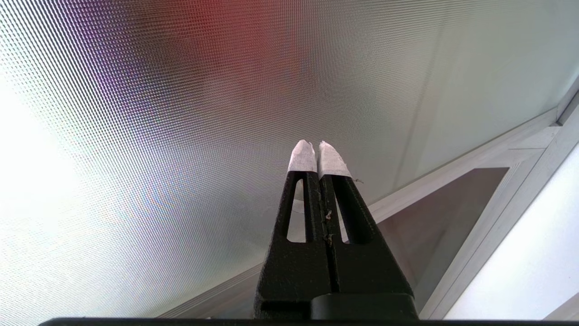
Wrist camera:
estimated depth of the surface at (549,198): 43.8 centimeters
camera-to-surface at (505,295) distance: 53.7 centimeters
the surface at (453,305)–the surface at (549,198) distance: 39.7 centimeters
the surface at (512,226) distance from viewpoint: 50.7 centimeters
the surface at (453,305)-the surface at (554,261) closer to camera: the surface at (554,261)
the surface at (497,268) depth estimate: 55.4 centimeters
